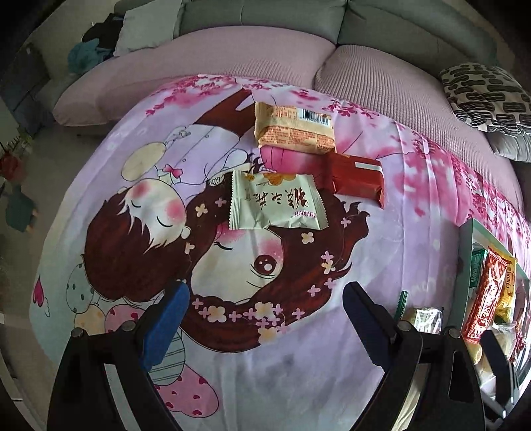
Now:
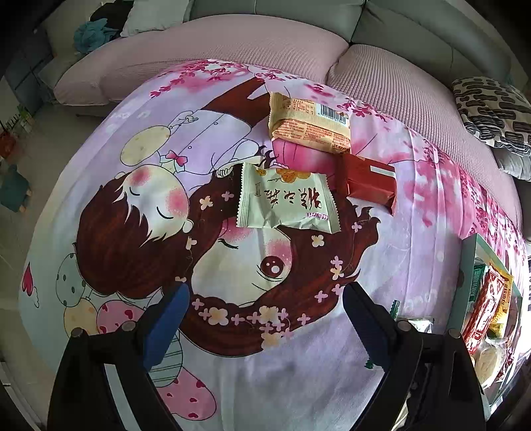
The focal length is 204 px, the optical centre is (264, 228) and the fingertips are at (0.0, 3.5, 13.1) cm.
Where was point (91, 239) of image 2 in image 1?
[98, 250]
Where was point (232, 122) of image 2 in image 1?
[222, 134]
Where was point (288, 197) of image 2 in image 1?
[275, 198]
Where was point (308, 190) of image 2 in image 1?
[294, 190]
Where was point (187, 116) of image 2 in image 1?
[180, 132]
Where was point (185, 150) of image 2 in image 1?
[180, 163]
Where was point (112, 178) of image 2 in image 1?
[115, 193]
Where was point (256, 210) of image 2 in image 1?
[247, 212]
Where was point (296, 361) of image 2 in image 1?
[293, 354]
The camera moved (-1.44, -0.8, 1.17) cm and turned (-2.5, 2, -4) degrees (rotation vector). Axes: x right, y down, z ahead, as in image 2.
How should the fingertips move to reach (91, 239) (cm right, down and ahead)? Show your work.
Match in image 1: (98, 250)
Lens distortion: large, but it mostly cancels out here
Without the rotation = (98, 250) rotated by (2.5, -2, 4) degrees = (85, 229)
Shift in y = 229 − 239 = -10 px
Pixels from centre = 229 − 228 = 1 px
Depth = (focal length × move down − pixels from centre × move ahead) ÷ shift = (204 × (-0.8) − 1 × 1.17) ÷ (-10) = (-163.2 − 1.17) ÷ (-10) = -164.37 ÷ (-10) = 16.4 cm
Right of the camera ≈ -19.0 cm
Down from the camera ≈ 1.2 cm
Offset = (right, down, depth) − fingertips = (-19.0, 1.2, 16.4) − (0.0, 3.5, 13.1) = (-19.0, -2.3, 3.3) cm
Would the fingertips close on that exact spot? no
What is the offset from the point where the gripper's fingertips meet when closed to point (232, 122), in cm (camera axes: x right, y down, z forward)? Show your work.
Match in image 1: (222, 134)
Lens distortion: large, but it mostly cancels out here
Without the rotation = (222, 134) rotated by (2.5, -2, 4) degrees = (221, 119)
Shift in x = 221 − 232 = -11 px
Pixels from centre = 221 − 264 = -43 px
Depth = (focal length × move right − pixels from centre × move ahead) ÷ shift = (204 × (-1.44) − (-43) × 1.17) ÷ (-11) = (-293.76 − (-50.31)) ÷ (-11) = -243.45 ÷ (-11) = 22.1 cm
Right of the camera ≈ -3.9 cm
Down from the camera ≈ -12.7 cm
Offset = (right, down, depth) − fingertips = (-3.9, -12.7, 22.1) − (0.0, 3.5, 13.1) = (-3.9, -16.2, 9.0) cm
Would the fingertips close on that exact spot? no
